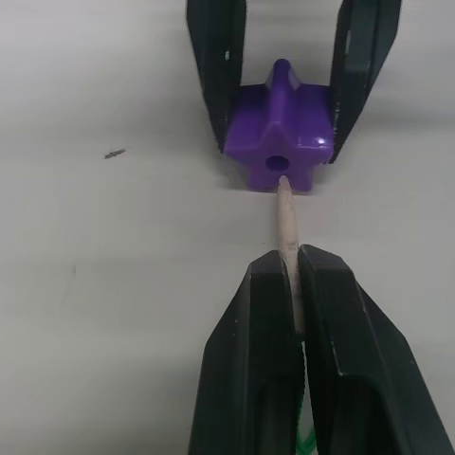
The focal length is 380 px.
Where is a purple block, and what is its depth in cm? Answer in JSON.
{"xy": [280, 132], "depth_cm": 10.4}
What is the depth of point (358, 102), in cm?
10.8
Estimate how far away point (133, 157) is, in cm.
13.4
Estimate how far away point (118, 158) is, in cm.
13.4
